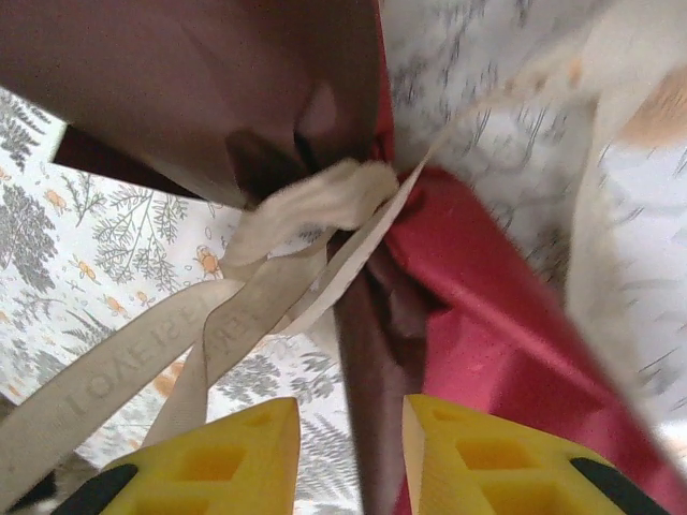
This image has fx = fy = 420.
Q: What is the distance between the camera and point x=378, y=174 (millimetres)?
A: 130 millimeters.
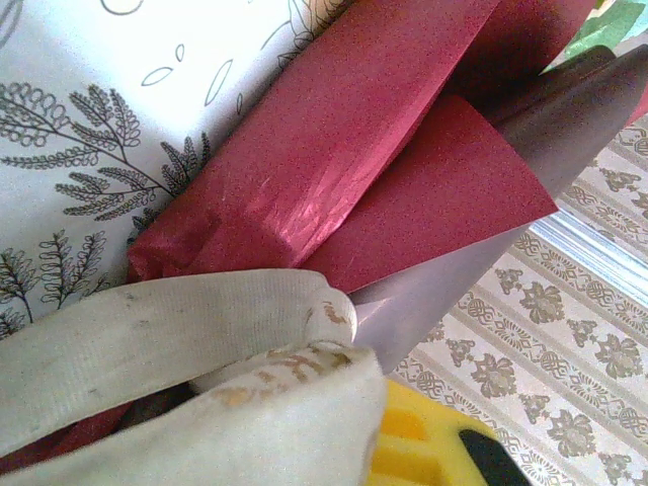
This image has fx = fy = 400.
Q: What is the distance between the camera and point x=441, y=44 (millimetres)?
A: 104 millimeters.
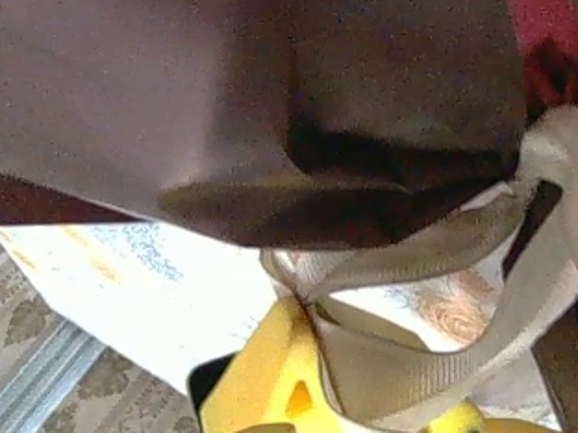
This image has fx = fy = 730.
Q: What is the distance between the camera and point x=475, y=411 (millimetres)?
A: 123 millimeters.
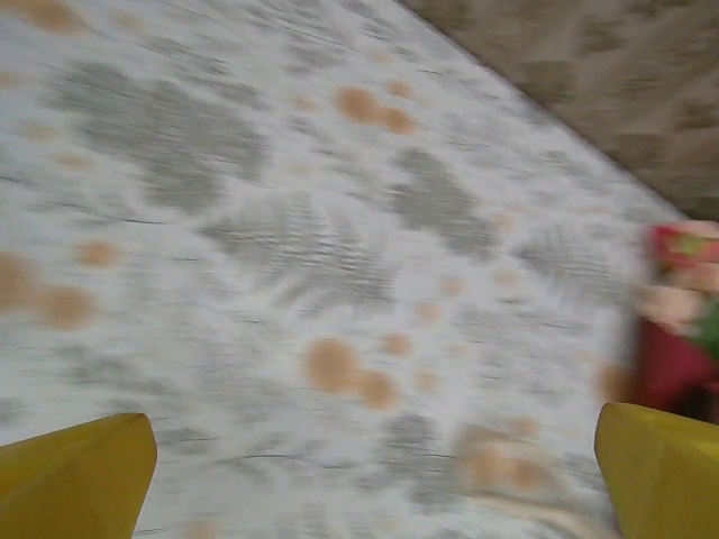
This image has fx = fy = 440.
Q: What is the distance between the camera and point x=513, y=67 (millimetres)?
A: 483 millimeters.
